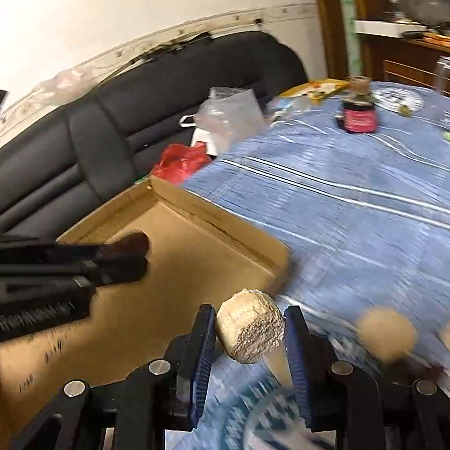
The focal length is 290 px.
Q: Scanning this photo from top to bottom, which do you reach first, the pale beige chunk or the round printed emblem?
A: the pale beige chunk
Q: With y measured upward from the image's bottom edge, is the y of the pale beige chunk greater than the y of the round printed emblem?
A: yes
